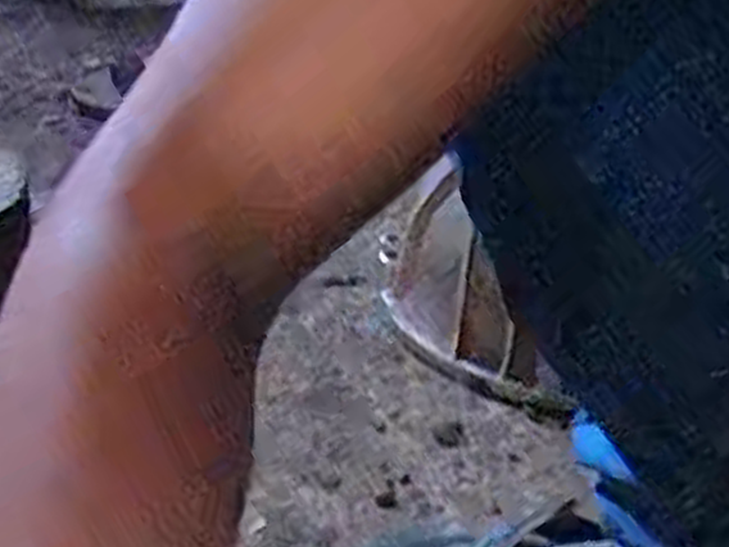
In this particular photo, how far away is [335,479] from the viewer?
1.956 ft

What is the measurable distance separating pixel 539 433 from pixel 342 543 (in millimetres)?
162

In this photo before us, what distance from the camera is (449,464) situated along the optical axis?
61.6 centimetres

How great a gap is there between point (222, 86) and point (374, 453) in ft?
1.27

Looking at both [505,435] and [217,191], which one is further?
[505,435]

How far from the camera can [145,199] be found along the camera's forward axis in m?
0.28

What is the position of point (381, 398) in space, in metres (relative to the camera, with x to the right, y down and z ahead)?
(0.011, 0.084, 0.674)

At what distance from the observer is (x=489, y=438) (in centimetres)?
63.9

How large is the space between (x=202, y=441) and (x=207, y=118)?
0.09 meters

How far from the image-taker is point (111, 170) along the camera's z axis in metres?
0.28

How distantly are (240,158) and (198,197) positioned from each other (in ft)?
0.05

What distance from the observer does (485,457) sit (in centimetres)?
62.0

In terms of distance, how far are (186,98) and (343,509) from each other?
353 mm

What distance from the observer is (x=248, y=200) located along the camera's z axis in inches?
11.07

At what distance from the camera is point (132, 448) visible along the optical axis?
26.9 centimetres

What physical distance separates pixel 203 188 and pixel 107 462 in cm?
8.0

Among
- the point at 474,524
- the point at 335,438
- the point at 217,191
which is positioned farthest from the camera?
the point at 335,438

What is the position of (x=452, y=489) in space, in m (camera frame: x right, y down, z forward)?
(0.052, 0.129, 0.597)

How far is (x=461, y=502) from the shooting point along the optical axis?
586 mm

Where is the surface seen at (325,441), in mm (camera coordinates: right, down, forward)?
(-25, 106, 627)

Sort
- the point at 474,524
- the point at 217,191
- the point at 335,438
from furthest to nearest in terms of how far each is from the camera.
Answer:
the point at 335,438 → the point at 474,524 → the point at 217,191

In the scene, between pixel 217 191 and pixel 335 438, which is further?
pixel 335 438
